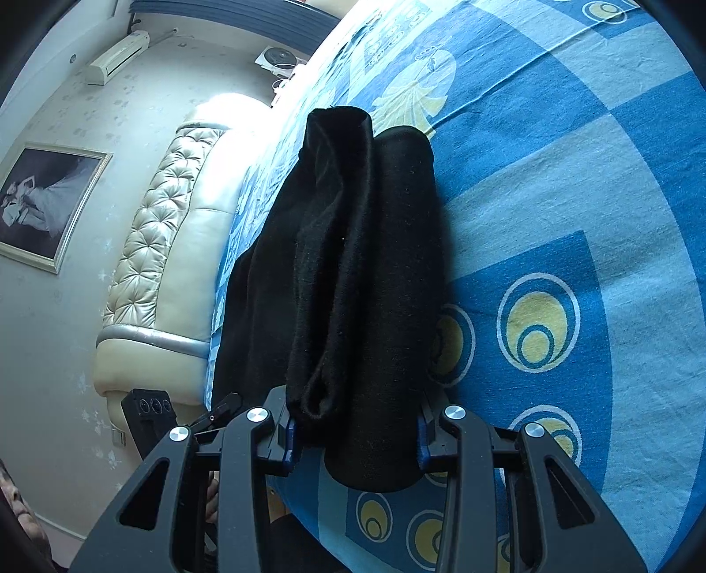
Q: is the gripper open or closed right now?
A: partly open
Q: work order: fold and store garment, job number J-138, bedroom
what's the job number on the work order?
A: J-138
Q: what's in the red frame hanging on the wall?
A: the frame isn't red, it's a light gold or cream colour, and it holds a picture of someone in a white dress.
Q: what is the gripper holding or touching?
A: it has a folded piece of black fabric between its jaws.
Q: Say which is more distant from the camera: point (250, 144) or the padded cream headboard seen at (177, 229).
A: point (250, 144)
